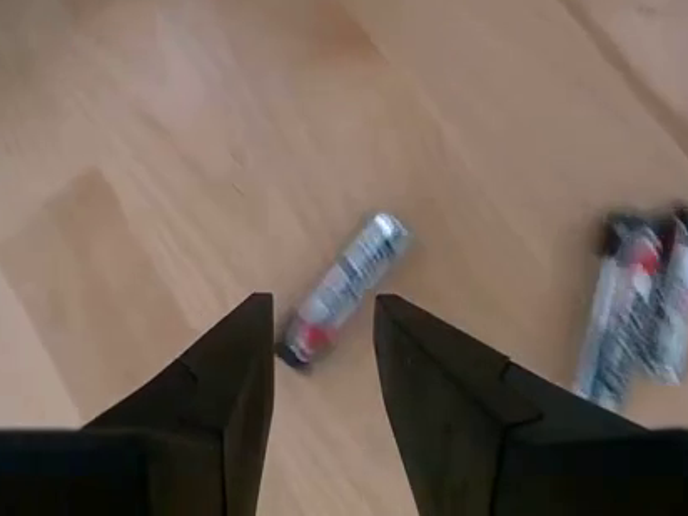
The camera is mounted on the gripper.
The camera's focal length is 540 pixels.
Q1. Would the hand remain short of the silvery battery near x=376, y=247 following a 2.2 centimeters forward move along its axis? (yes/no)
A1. Yes

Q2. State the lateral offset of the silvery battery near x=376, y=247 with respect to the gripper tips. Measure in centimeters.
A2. right by 1.4

